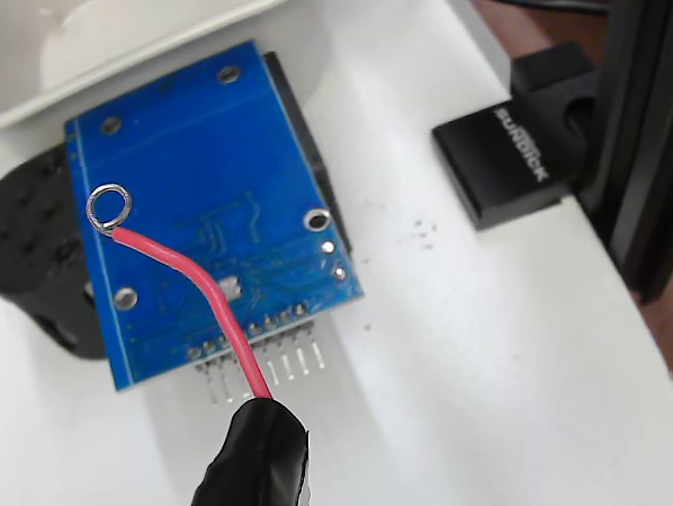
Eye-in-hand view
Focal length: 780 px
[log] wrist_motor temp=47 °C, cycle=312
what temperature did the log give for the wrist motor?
the log gave 47 °C for the wrist motor.

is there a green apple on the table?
no, there's no apple there.

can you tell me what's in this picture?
a blue circuit board with metal pins sits on a white surface, with a red wire ending in a metal loop over it and a black block labelled sundick off to the right.

From this vantage point, how far off is the small black block at pixel column 511, row 150 in meters?
0.320

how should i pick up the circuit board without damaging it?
by its edges, avoiding the pins

